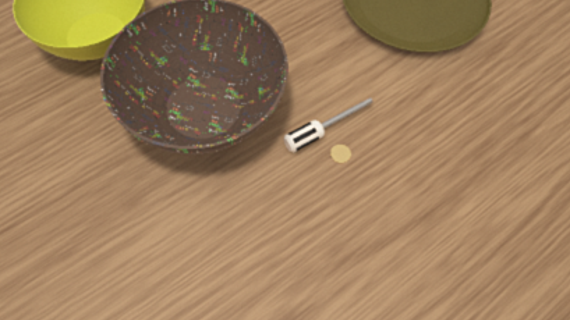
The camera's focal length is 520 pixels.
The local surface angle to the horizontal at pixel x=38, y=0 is 65°.
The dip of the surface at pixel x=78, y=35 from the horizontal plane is 0°.
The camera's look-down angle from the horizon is 63°.
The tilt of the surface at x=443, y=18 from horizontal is 0°.
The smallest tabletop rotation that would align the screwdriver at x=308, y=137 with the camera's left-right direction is 32°.
